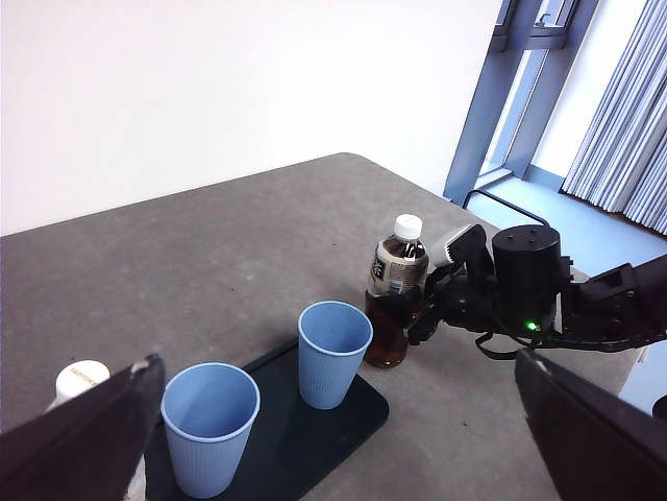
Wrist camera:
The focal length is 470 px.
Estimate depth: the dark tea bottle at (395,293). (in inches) 22.4 in from the camera.
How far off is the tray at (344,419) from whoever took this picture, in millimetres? Estimated at 557 mm.
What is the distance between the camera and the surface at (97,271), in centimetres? 69.2 cm.
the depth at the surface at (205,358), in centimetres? Looks like 60.1 cm.
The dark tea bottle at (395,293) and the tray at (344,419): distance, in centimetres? Estimated: 15.9 cm.
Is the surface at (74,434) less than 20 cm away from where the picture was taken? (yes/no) yes
